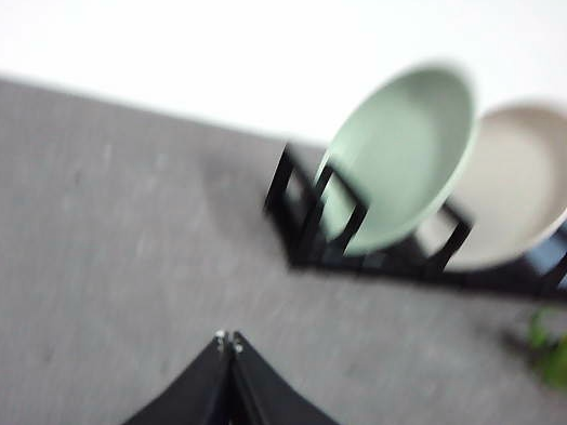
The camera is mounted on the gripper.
lateral correction for the green plate at pixel 399,148:
Right: 180 millimetres.
fingertip plane to the green plate at pixel 399,148:
407 millimetres.
